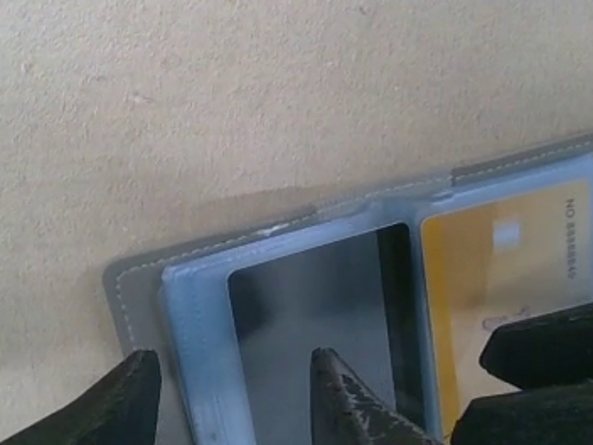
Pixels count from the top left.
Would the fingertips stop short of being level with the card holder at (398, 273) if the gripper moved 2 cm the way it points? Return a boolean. true
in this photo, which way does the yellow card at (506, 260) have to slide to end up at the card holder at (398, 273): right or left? left
